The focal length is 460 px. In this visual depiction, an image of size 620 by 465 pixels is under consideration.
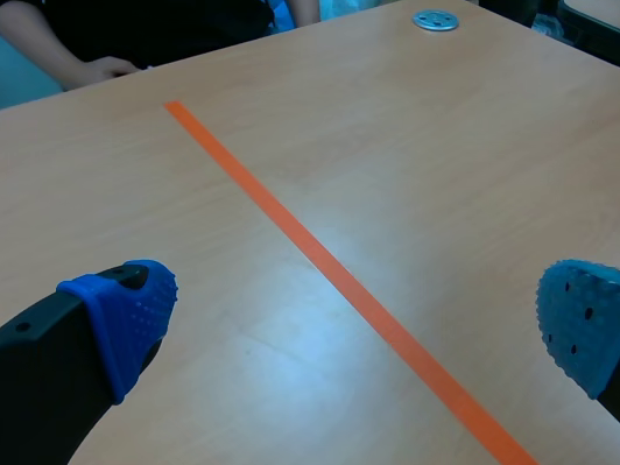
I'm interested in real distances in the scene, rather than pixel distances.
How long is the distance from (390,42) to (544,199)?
35.6 centimetres

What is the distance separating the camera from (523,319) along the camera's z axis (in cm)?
35.9

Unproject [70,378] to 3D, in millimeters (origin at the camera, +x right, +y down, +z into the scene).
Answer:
(-42, 25, 79)

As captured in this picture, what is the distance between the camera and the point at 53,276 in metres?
0.382

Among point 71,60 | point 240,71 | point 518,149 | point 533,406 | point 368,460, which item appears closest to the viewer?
point 368,460

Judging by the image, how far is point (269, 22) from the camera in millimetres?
917

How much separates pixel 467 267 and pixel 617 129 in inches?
12.63

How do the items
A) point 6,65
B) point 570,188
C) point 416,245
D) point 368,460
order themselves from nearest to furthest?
1. point 368,460
2. point 416,245
3. point 570,188
4. point 6,65

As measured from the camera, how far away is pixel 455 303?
0.370 metres

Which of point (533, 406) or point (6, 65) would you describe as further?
point (6, 65)

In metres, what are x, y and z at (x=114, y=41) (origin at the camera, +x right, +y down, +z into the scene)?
(-0.337, -0.330, 0.815)

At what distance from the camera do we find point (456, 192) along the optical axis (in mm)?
463

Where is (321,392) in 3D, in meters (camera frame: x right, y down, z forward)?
(0.008, 0.113, 0.316)

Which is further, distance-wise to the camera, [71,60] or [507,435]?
[71,60]

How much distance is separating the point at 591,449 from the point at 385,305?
0.171 meters

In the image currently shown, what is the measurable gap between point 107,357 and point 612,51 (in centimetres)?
90.4

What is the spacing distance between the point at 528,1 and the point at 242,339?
1592 mm

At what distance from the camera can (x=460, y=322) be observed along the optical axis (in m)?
0.358

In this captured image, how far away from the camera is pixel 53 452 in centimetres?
7.5

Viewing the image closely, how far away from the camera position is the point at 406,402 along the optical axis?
0.311m

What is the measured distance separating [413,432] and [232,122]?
0.388m

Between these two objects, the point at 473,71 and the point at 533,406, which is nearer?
the point at 533,406

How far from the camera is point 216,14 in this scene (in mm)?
840
